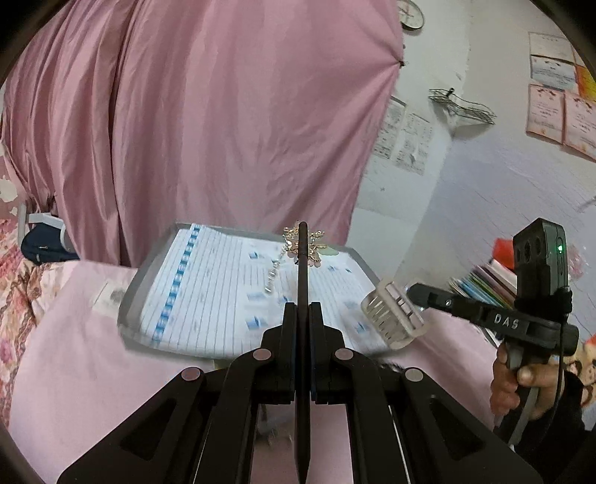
A string stretched from pixel (228, 226) to pixel (395, 271) would measure 939 millimetres.
A straight line from pixel (252, 165) to pixel (441, 85) would be 984 millimetres long.
The distance separating pixel (417, 244) and pixel (253, 303) is roughly 1097 millimetres.
From the lens, pixel (252, 165) is about 701 millimetres away.
The estimated depth of pixel (194, 175) from the camera is 691 millimetres.
